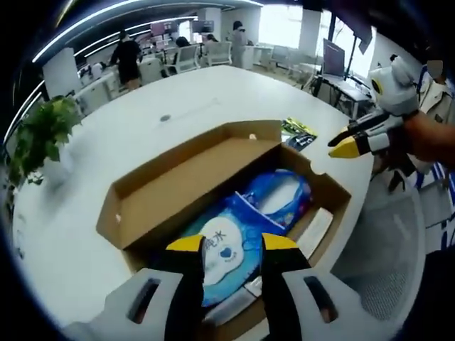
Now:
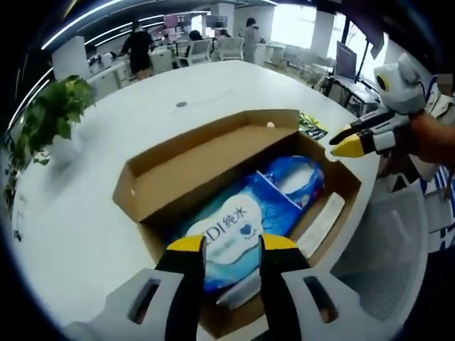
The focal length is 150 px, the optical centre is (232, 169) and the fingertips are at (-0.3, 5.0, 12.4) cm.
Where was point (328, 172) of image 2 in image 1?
[315, 185]
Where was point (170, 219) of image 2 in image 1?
[153, 244]
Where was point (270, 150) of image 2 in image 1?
[252, 166]
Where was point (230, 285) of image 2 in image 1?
[214, 304]
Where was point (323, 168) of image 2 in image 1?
[309, 181]
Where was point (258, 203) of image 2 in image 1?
[238, 225]
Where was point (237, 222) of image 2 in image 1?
[217, 245]
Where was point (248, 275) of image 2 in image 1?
[232, 294]
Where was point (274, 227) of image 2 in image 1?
[255, 249]
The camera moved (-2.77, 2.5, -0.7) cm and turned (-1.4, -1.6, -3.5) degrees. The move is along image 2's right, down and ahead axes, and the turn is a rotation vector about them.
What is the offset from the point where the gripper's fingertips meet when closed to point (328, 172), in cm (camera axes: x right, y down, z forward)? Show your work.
Match in image 1: (315, 185)
Lens distortion: too large to triangulate
Depth: about 22.9 cm
Right of the camera: about 17.1 cm
Down from the camera: about 0.5 cm
From the fingertips = (right, down, depth) - fingertips = (17.1, 0.5, 22.9) - (-0.3, 5.0, 12.4) = (17.4, -4.5, 10.5) cm
Between the fingers? no
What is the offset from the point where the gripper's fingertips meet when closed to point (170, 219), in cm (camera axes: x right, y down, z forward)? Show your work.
Match in image 1: (153, 244)
Lens distortion: too large to triangulate
Depth: about 17.3 cm
Right of the camera: about -7.9 cm
Down from the camera: about 6.3 cm
From the fingertips = (right, down, depth) - fingertips = (-7.9, 6.3, 17.3) - (-0.3, 5.0, 12.4) = (-7.6, 1.3, 4.9) cm
Between the fingers? no
